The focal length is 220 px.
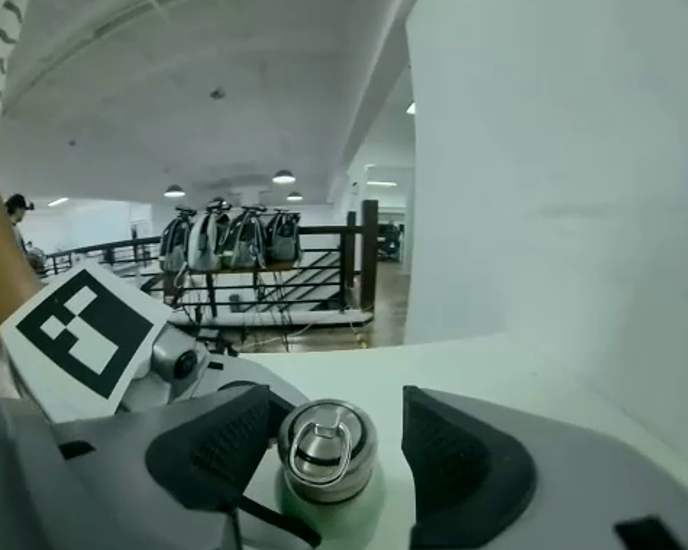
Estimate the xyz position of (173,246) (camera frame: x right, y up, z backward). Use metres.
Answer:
(-1.211, 0.211, -1.303)

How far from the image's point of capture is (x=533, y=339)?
0.378 m

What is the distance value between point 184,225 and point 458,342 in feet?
5.719

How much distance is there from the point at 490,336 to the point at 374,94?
6.576 ft

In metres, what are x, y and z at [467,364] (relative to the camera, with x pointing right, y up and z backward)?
(0.233, -0.166, -0.366)

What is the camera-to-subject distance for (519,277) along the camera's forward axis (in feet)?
1.403

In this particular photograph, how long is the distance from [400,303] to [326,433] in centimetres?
316.6

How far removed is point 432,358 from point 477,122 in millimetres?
645

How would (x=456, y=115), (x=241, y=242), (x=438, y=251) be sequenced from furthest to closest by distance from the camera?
(x=241, y=242) > (x=438, y=251) > (x=456, y=115)

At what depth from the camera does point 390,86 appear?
1.426 m

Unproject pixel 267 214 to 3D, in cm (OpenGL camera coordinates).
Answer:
(-66.1, 52.5, -179.9)

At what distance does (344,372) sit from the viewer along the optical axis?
348 mm

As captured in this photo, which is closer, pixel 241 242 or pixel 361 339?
pixel 241 242

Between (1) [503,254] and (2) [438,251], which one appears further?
(2) [438,251]

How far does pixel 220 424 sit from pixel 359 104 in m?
2.342

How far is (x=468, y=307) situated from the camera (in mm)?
619

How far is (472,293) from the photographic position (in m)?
0.599

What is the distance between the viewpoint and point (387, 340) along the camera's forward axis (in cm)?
206.2

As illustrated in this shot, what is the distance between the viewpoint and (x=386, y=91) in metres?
1.514

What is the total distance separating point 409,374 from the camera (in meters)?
0.348

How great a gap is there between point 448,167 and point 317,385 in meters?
0.780

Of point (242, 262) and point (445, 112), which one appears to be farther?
point (242, 262)

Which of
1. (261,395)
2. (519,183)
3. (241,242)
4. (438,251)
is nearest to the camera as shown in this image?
(261,395)
